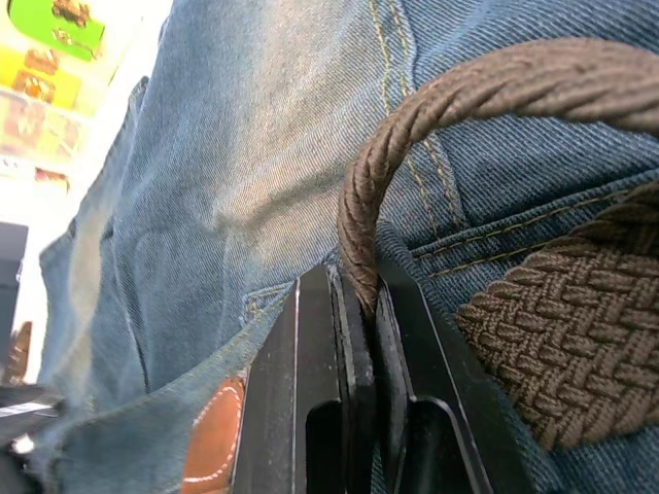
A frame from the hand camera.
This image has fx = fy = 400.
Operator: Nearer to camera: the spot at (525, 112), or the spot at (84, 368)?
(A) the spot at (84, 368)
(B) the spot at (525, 112)
Robot: B
Operator: is the spot at (213, 165) behind the spot at (358, 180) depth-wise
(A) Yes
(B) No
Robot: A
Operator: How much distance separates the camera from the spot at (362, 415)?
(A) 0.061 m
(B) 0.118 m
Robot: A
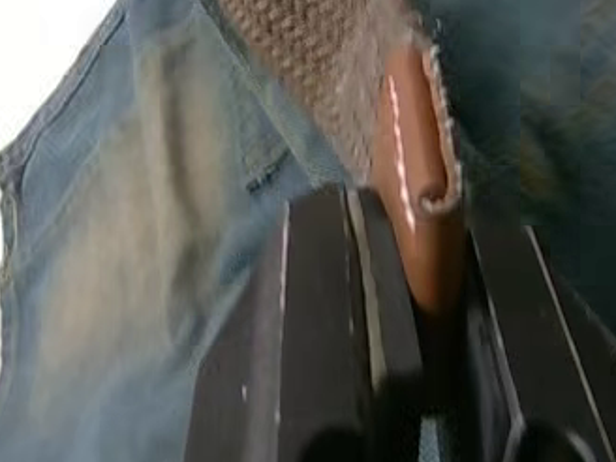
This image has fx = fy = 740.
Operator: Nearer to camera: the spot at (8, 224), or the spot at (119, 171)?
(A) the spot at (8, 224)
(B) the spot at (119, 171)
Robot: B
Operator: is the spot at (378, 230) behind the spot at (218, 145) depth-wise
(A) No
(B) Yes
Robot: A
Operator: How much distance separates the camera from the spot at (181, 44)?
(A) 0.426 m
(B) 0.159 m
(C) 0.097 m
(D) 0.260 m
Robot: D
